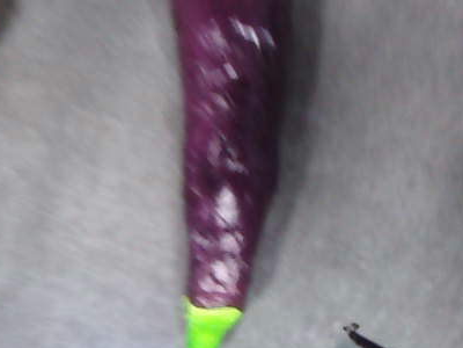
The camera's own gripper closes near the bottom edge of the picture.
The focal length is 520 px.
[request] How far to go forward till I'm level with the eggplant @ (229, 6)? No need to be exact.
[reply] 8 cm more.
[request] to point at the eggplant how must the gripper move in left right and up down
No need to be exact.
[reply] The offset is 2 cm to the right and 8 cm up.
